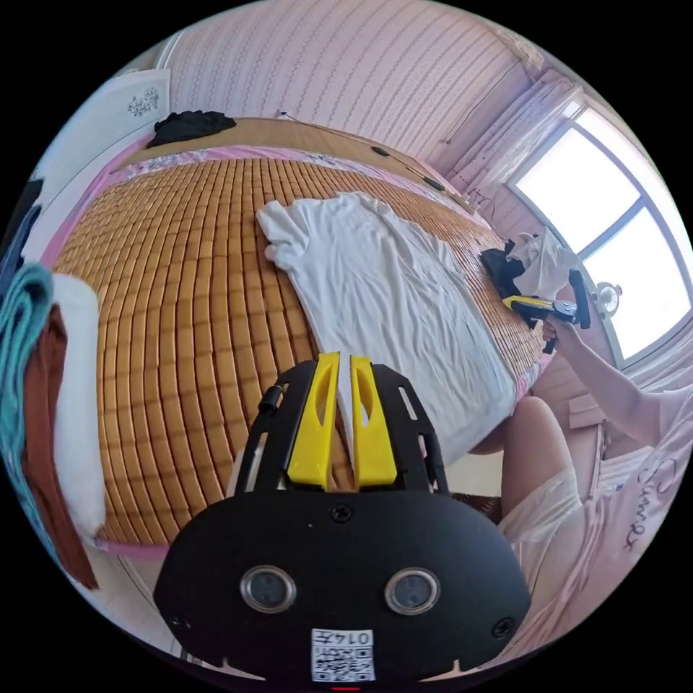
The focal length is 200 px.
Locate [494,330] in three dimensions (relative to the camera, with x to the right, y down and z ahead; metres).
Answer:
(0.401, -0.065, 0.476)

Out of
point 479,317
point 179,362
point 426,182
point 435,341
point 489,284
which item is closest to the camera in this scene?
point 179,362

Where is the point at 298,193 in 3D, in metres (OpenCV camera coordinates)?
(-0.121, -0.376, 0.383)

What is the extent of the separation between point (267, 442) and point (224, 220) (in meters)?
0.40

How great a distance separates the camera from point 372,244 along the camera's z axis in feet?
1.29

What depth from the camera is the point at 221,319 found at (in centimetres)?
22.3

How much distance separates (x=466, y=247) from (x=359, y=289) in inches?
24.76

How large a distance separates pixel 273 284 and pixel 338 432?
21.8cm

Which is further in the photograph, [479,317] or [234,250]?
[479,317]

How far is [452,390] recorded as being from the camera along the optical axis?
12.71 inches

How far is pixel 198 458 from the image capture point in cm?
16.1

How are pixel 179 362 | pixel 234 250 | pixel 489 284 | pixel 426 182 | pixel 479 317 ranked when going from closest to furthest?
pixel 179 362 → pixel 234 250 → pixel 479 317 → pixel 489 284 → pixel 426 182

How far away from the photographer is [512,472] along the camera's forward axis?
1.145ft

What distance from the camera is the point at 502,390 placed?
392mm

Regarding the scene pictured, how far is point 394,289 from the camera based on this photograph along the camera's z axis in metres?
0.36

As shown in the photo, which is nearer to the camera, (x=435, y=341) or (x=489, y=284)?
(x=435, y=341)

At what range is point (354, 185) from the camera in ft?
1.69

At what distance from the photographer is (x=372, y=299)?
32.4 centimetres

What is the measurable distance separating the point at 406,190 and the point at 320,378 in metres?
0.93

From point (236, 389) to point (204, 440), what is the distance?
67mm

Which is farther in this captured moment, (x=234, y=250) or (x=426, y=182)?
(x=426, y=182)

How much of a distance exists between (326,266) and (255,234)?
5.48 inches

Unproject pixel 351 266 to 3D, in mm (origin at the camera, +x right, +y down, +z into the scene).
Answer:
(3, -152, 338)
